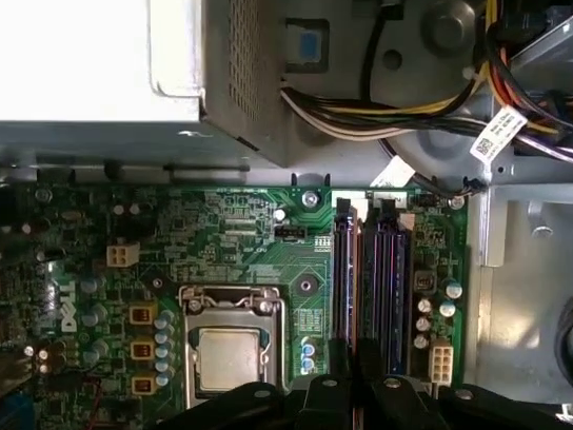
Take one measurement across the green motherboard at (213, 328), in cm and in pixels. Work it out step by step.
Real size: about 23.6 cm
Opposite edges: (1, 328), (462, 328)
Size in pixels = 462 - 1 = 461 px
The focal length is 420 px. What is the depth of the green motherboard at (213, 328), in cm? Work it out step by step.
Depth = focal length * real size / size in pixels = 420 * 23.6 / 461 = 21.5 cm
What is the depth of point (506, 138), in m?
0.18
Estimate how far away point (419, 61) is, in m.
0.21
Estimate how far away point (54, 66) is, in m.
0.06
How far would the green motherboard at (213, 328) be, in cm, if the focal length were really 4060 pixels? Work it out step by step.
Depth = focal length * real size / size in pixels = 4060 * 23.6 / 461 = 207.8 cm
